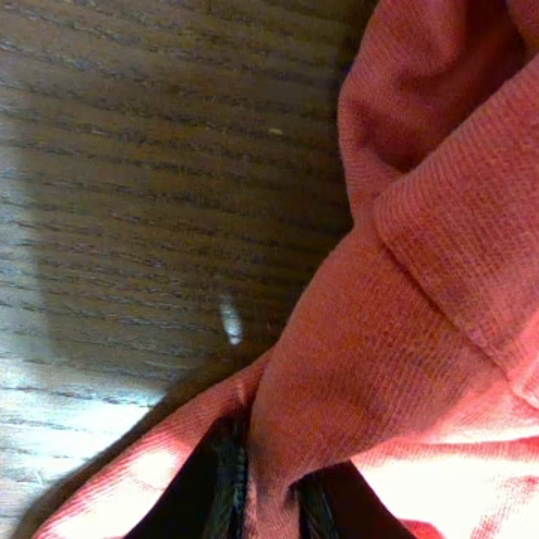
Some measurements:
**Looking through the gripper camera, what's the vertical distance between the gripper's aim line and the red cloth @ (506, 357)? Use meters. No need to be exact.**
Up 0.02m.

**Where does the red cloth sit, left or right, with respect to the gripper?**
Right.

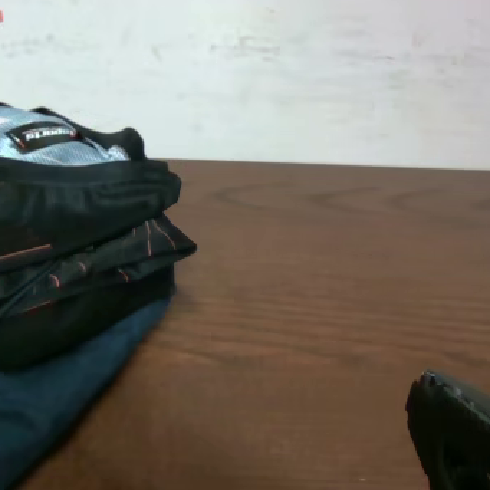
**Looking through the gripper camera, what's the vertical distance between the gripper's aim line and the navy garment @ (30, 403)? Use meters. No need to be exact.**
Down 0.11m.

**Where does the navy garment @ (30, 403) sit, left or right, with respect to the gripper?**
Left.

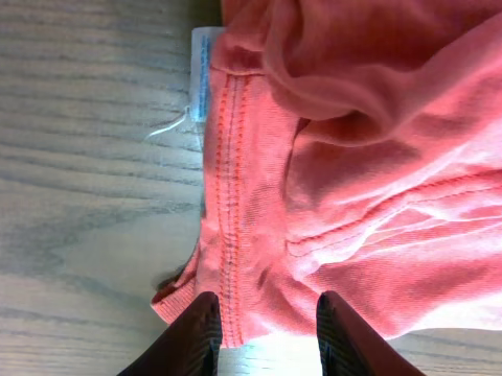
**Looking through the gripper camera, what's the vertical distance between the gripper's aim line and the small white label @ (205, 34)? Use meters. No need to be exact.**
Up 0.07m.

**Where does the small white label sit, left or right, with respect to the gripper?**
Left.

